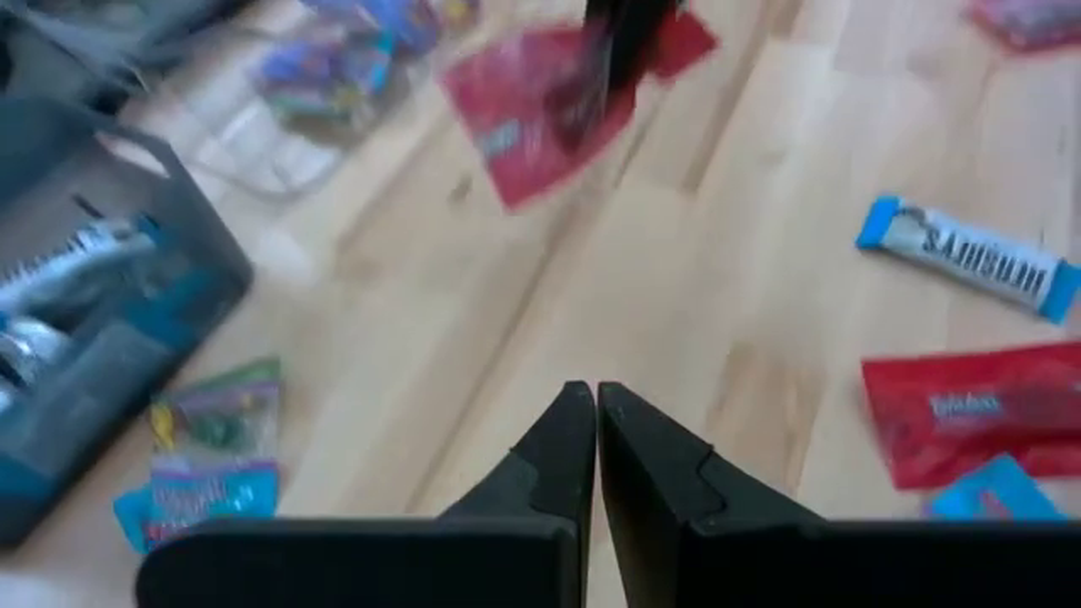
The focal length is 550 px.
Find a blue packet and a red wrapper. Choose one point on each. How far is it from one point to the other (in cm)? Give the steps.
Blue packet: at (1015, 271), depth ≈ 25.2 cm
Red wrapper: at (966, 407), depth ≈ 22.2 cm
Difference across the image ≈ 7.4 cm
Depth difference = 25.2 - 22.2 = 3.0 cm
Straight-line distance = √(difference across the image² + depth difference²) = √(7.4² + 3.0²) = 8.0 cm
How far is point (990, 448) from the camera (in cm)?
21.7
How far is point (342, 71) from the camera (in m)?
0.363
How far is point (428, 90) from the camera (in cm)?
37.4
